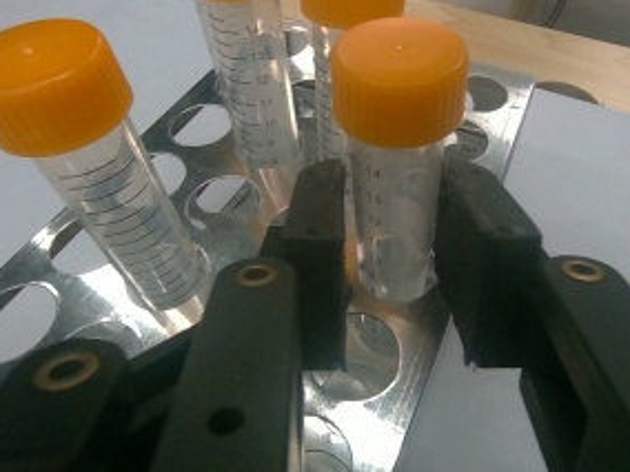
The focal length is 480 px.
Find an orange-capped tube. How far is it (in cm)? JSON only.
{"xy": [41, 85], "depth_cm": 6.5}
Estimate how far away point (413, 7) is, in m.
0.368
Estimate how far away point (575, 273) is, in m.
0.071
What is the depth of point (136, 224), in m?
0.090
